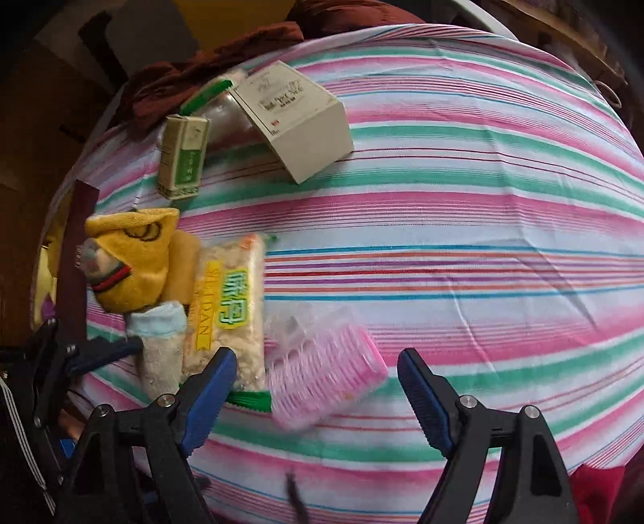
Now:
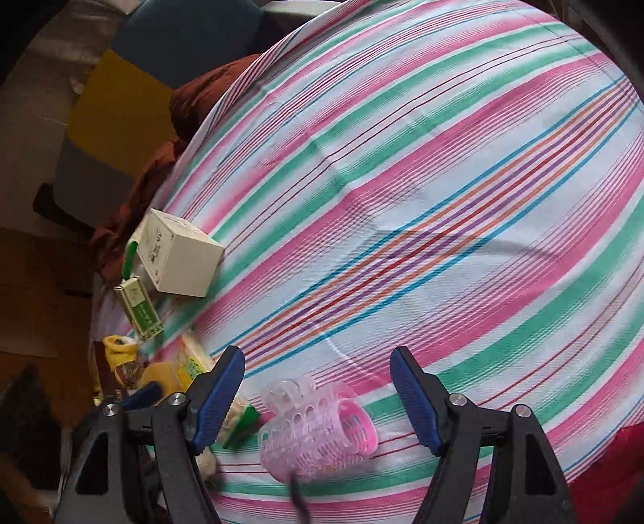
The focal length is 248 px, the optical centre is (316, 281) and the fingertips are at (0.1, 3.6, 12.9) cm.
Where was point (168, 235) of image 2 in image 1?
[320, 95]
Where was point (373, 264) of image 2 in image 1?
[511, 260]
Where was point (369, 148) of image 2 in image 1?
[530, 174]
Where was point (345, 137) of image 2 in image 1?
[514, 150]
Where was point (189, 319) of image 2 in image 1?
[250, 199]
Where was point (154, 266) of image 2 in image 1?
[271, 115]
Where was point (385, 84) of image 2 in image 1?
[549, 138]
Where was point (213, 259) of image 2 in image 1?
[339, 152]
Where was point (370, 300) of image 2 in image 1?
[501, 287]
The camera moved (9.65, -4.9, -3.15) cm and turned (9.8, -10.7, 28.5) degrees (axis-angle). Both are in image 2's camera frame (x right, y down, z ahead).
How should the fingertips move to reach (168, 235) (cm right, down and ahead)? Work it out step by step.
In image 1: (320, 95)
Lens distortion: too large to triangulate
Estimated depth ≈ 18.9 cm
Right of the camera ≈ -13.2 cm
Down from the camera ≈ -4.1 cm
From the fingertips = (right, down, depth) − fingertips = (-13.2, -4.1, 18.9) − (0.1, 3.6, 12.9) = (-13.3, -7.7, 6.0) cm
Between the fingers? no
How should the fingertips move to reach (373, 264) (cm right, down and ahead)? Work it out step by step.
In image 1: (511, 260)
Lens distortion: too large to triangulate
Estimated depth ≈ 13.5 cm
Right of the camera = (x − centre x) × depth ÷ focal length = (373 − 316) × 13.5 ÷ 248 = 3.1 cm
Down from the camera = (y − centre y) × depth ÷ focal length = (264 − 281) × 13.5 ÷ 248 = -0.9 cm
From the fingertips = (right, down, depth) − fingertips = (3.1, -0.9, 13.5) − (0.1, 3.6, 12.9) = (3.0, -4.5, 0.6) cm
Between the fingers? no
